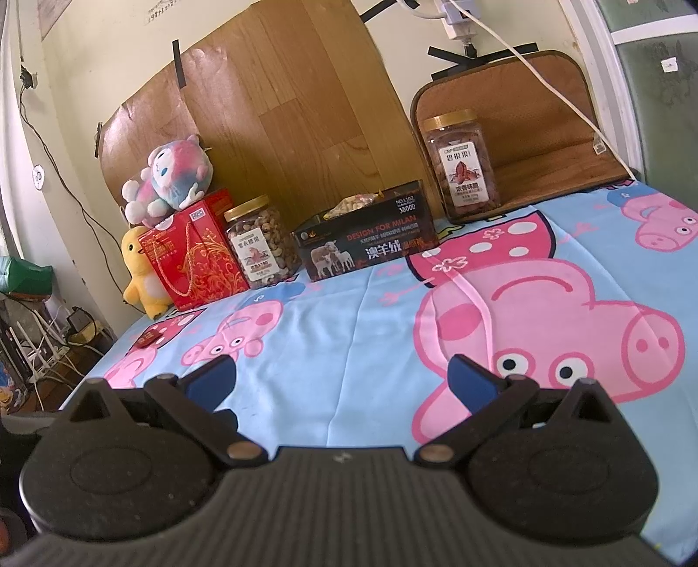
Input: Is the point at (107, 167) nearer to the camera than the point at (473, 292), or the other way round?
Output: The closer one is the point at (473, 292).
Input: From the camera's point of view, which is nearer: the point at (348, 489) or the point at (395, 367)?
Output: I'd say the point at (348, 489).
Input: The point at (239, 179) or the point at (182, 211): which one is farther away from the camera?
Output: The point at (239, 179), I'd say.
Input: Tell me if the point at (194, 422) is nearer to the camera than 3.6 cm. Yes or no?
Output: No.
